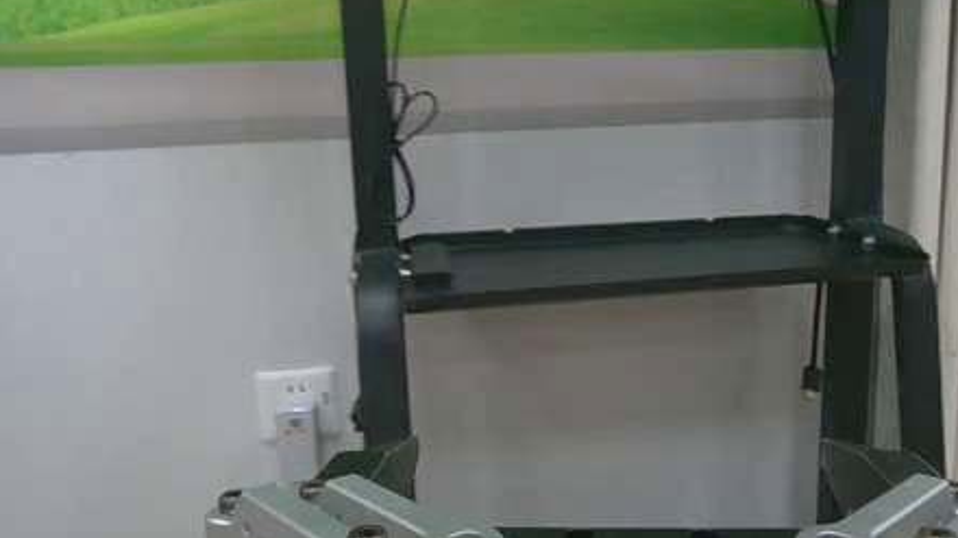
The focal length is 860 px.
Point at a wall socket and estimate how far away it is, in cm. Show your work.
Location: (281, 388)
Opposite edges: (258, 407), (336, 401)
Size in pixels = √((336 - 258)² + (407 - 401)²) = 78 px
Actual size ≈ 8.6 cm
Distance from the camera = focal length · actual size / size in pixels = 860 · 8.6 / 78 = 94.8 cm
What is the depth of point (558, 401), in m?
1.062
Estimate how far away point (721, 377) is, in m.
1.110
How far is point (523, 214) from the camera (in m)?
1.002
